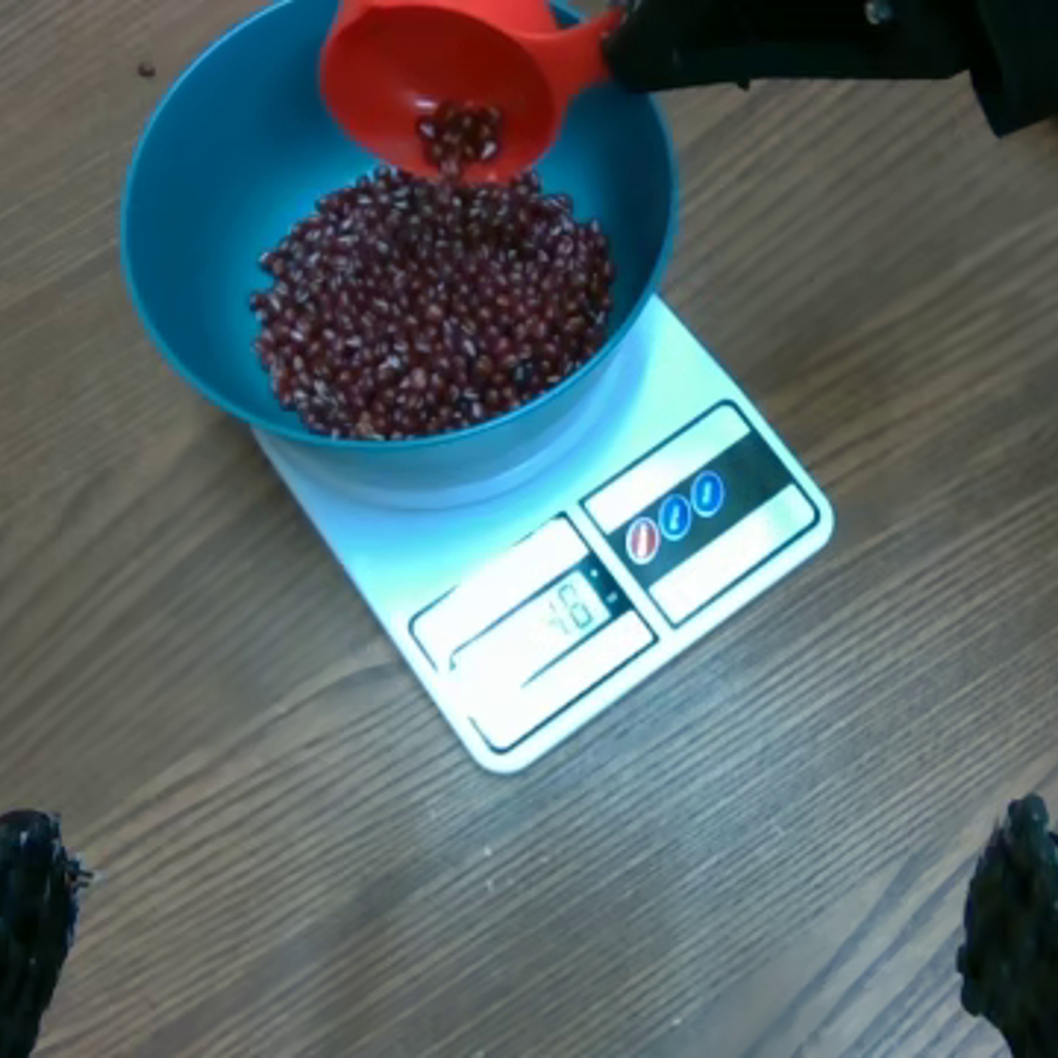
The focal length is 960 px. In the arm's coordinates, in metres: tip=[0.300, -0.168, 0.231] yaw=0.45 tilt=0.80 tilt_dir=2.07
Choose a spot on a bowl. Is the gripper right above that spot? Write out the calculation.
Bowl: at (242, 157)
Going straight down, the gripper lands at: (565, 869)
Gap right in the image ≈ -0.109 m
Gap up in the image ≈ 0.229 m
Image right, in the arm's axes = (cos(yaw), sin(yaw)) = (cos(0.45), sin(0.45)) = (0.900, 0.435)
Image up, in the arm's axes = (-sin(yaw), cos(yaw)) = (-0.435, 0.900)
Move = gap right × image right + gap up × image up = -0.109 × (0.900, 0.435) + 0.229 × (-0.435, 0.900) = (-0.198, 0.159) m
Goal = tip + move = (0.300, -0.168) + (-0.198, 0.159) = (0.102, -0.009) m
Length of the move = √((-0.198)² + 0.159²) = 0.254 m
Lined up (within 0.02 m)? 0.254 ≥ 0.02, so no
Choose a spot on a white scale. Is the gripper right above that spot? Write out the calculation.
White scale: at (548, 577)
Going straight down, the gripper lands at: (565, 869)
Gap right in the image ≈ -0.006 m
Gap up in the image ≈ 0.095 m
Image right, in the arm's axes = (cos(yaw), sin(yaw)) = (cos(0.45), sin(0.45)) = (0.900, 0.435)
Image up, in the arm's axes = (-sin(yaw), cos(yaw)) = (-0.435, 0.900)
Move = gap right × image right + gap up × image up = -0.006 × (0.900, 0.435) + 0.095 × (-0.435, 0.900) = (-0.047, 0.083) m
Goal = tip + move = (0.300, -0.168) + (-0.047, 0.083) = (0.253, -0.085) m
Length of the move = √((-0.047)² + 0.083²) = 0.095 m
Lined up (within 0.02 m)? 0.095 ≥ 0.02, so no
